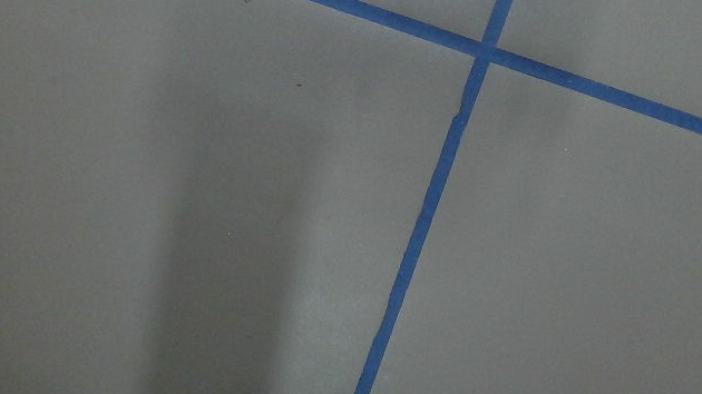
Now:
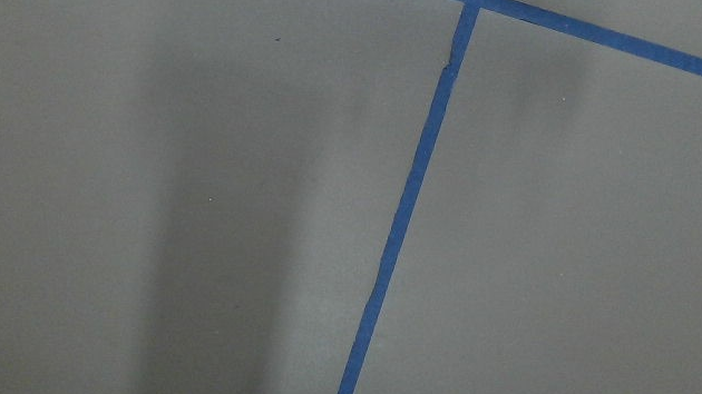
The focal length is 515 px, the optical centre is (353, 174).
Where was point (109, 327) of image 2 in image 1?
[125, 354]
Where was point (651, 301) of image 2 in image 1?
[645, 342]
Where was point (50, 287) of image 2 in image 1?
[69, 313]
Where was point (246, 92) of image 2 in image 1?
[267, 133]
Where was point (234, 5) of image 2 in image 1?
[259, 51]
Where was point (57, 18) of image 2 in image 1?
[90, 57]
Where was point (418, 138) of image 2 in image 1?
[428, 181]
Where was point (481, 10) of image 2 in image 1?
[491, 64]
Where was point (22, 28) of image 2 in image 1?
[56, 65]
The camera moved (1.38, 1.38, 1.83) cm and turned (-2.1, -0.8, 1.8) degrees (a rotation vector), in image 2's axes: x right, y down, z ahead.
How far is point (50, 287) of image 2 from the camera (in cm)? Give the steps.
Match in image 1: (69, 313)
Lens distortion: small
Corrected for the turn = (69, 313) rotated by (2.1, 0.8, -1.8) degrees = (85, 301)
Shift in x = 85 - 50 = 35 px
Pixels from centre = 85 - 353 = -268 px
Depth = (focal length * move right - pixels from centre * move ahead) / shift = (515 * 1.38 - (-268) * 1.83) / 35 = (710.7 - (-490.44)) / 35 = 1201.14 / 35 = 34.3 cm
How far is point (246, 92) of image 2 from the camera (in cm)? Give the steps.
Match in image 1: (267, 133)
Lens distortion: small
Corrected for the turn = (267, 133) rotated by (2.1, 0.8, -1.8) degrees = (273, 117)
Shift in x = 273 - 246 = 27 px
Pixels from centre = 273 - 353 = -80 px
Depth = (focal length * move right - pixels from centre * move ahead) / shift = (515 * 1.38 - (-80) * 1.83) / 27 = (710.7 - (-146.4)) / 27 = 857.1 / 27 = 31.7 cm
